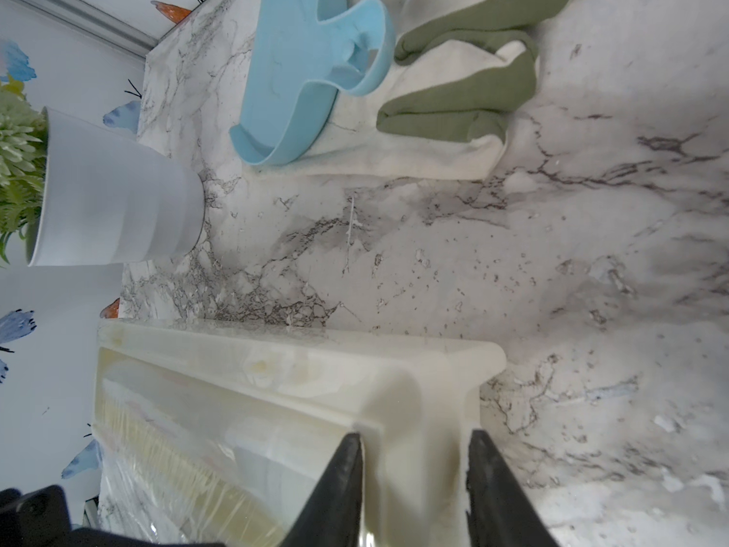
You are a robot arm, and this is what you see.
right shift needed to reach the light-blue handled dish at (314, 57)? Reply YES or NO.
NO
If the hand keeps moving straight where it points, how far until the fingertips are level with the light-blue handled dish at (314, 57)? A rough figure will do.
about 8 in
